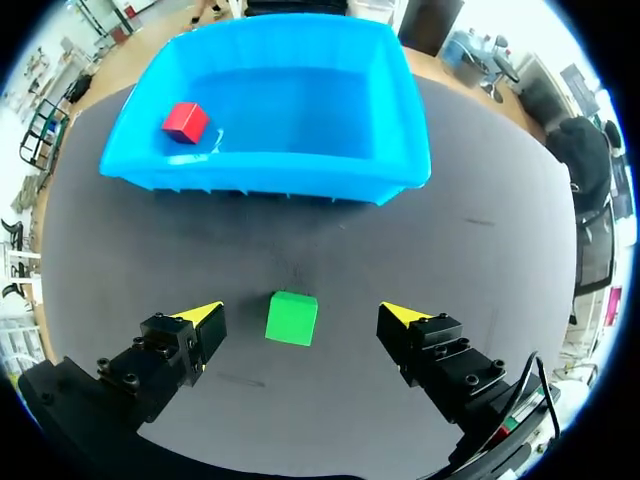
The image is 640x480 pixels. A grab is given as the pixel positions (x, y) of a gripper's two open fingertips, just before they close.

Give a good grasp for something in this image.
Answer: [[258, 306], [328, 319]]

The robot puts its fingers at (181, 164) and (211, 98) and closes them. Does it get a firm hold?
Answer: Yes

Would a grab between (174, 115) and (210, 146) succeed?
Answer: No

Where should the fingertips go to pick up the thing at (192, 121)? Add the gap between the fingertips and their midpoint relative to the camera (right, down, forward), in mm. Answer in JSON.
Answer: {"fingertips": [[173, 163], [207, 99]], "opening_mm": 77, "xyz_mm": [-115, -102, 164]}

